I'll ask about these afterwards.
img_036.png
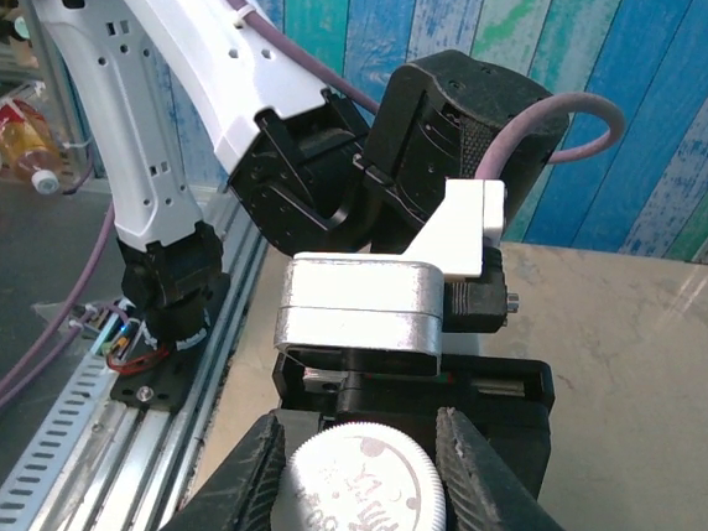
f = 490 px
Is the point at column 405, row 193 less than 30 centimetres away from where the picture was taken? yes
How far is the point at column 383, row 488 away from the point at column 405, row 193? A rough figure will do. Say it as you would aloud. fifteen centimetres
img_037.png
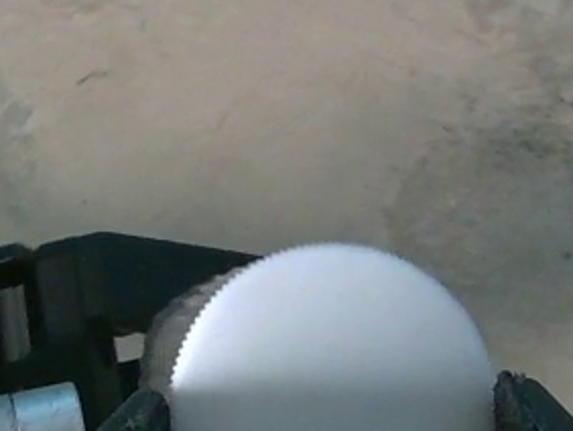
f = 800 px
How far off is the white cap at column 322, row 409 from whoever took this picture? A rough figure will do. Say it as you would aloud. nine centimetres
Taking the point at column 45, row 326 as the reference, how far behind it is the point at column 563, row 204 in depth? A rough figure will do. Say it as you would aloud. eighteen centimetres
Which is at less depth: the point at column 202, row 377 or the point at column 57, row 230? the point at column 202, row 377
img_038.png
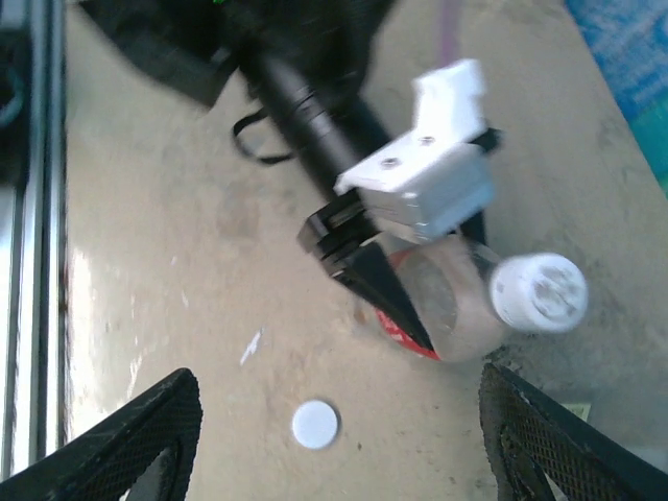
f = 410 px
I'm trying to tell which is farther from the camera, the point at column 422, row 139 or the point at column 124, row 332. the point at column 124, row 332
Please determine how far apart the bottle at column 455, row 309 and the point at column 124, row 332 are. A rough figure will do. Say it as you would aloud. twenty-nine centimetres
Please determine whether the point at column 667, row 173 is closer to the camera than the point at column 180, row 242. no
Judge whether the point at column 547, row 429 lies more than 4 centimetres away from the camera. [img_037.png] yes
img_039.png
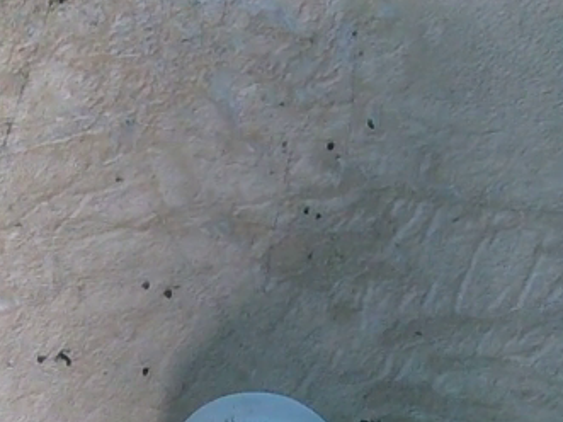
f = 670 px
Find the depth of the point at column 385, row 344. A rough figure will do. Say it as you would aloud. ten centimetres
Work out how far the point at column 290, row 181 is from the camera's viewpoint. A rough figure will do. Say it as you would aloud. ten centimetres
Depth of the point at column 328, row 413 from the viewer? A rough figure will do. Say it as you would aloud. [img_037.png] nine centimetres
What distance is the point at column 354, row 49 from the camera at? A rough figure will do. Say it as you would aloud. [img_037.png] forty-five centimetres
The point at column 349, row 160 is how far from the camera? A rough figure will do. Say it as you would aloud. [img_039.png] ten centimetres
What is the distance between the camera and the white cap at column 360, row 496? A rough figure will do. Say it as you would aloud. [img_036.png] eight centimetres
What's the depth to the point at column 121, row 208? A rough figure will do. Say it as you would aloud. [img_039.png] ten centimetres
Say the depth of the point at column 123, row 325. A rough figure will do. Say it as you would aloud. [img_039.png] ten centimetres
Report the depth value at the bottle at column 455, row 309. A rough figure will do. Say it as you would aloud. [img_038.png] twenty-one centimetres
